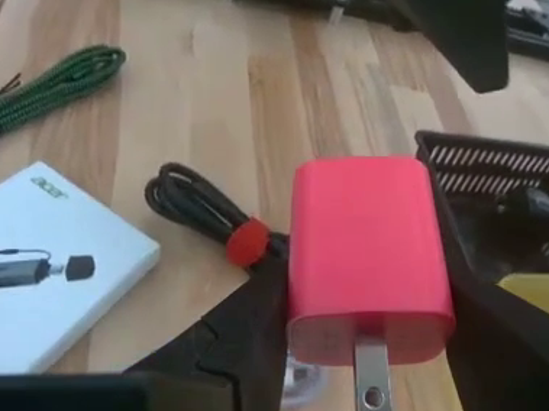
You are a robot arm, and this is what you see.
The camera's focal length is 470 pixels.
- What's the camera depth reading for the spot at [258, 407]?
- 7.4 cm
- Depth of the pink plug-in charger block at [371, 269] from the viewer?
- 8.9 cm
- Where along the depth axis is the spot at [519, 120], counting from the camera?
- 45.2 cm
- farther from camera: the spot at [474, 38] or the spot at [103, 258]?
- the spot at [103, 258]
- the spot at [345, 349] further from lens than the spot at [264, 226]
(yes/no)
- no
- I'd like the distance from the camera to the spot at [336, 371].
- 25.2 cm
